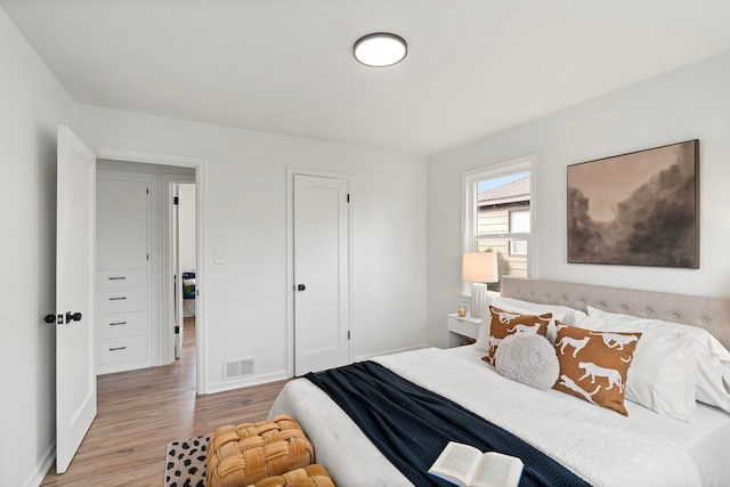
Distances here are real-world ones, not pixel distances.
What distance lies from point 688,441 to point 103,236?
487cm

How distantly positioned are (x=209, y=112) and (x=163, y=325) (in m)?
2.50

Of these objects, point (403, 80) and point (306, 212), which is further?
point (306, 212)

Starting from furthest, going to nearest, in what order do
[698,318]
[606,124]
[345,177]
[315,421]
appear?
[345,177]
[606,124]
[698,318]
[315,421]

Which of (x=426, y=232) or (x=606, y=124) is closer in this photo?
(x=606, y=124)

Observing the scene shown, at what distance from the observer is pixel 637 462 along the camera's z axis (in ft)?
4.45

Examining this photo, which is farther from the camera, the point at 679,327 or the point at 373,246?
the point at 373,246

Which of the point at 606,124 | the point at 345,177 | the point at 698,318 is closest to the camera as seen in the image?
the point at 698,318

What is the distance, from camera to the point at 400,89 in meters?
2.54

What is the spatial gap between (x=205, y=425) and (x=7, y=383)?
1.30 metres

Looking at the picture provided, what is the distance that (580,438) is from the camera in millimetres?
1506

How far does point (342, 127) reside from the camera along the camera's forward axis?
11.0 ft

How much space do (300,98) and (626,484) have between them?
2798 millimetres

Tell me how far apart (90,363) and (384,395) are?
2278 millimetres

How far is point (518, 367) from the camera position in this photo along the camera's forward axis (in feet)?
6.86

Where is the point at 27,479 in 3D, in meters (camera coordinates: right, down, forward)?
(-1.82, 1.28, 1.94)

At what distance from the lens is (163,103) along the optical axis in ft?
9.19

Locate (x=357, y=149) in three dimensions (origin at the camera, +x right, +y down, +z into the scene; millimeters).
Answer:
(-83, -1049, 4035)

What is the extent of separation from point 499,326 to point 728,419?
114cm

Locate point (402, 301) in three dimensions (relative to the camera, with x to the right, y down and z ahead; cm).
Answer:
(45, 70, 435)

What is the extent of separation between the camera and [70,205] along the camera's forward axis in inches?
90.4

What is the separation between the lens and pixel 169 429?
8.73 feet

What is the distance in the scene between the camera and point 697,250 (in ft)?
6.98
